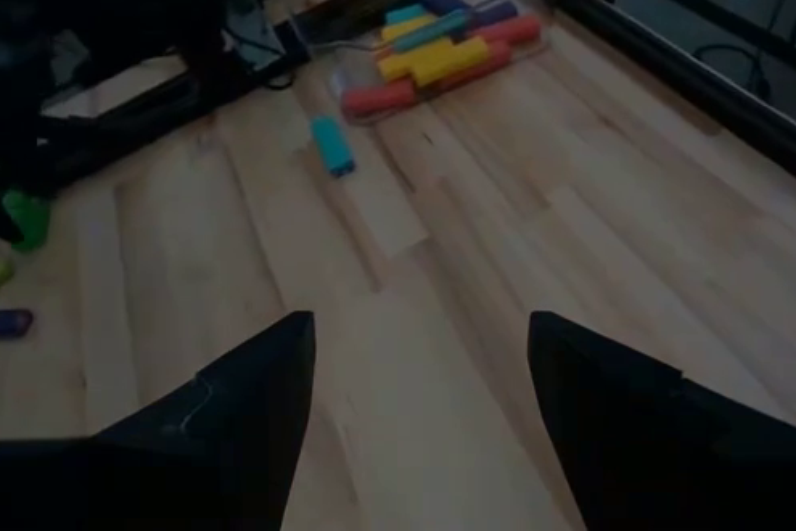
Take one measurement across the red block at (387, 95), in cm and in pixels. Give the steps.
Physical size ≈ 7.6 cm
Edges: (341, 104), (414, 91)
Size in the image = √((414 − 341)² + (104 − 91)²) = 74 px
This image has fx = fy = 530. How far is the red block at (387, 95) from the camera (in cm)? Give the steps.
Depth = focal length × physical size ÷ size in the image = 530 × 7.6 ÷ 74 = 54.4 cm
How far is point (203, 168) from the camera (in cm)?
56.7
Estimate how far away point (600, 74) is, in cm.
49.4
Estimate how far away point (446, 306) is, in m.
0.40
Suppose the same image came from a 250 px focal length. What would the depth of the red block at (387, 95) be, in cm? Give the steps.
Depth = focal length × physical size ÷ size in the image = 250 × 7.6 ÷ 74 = 25.7 cm
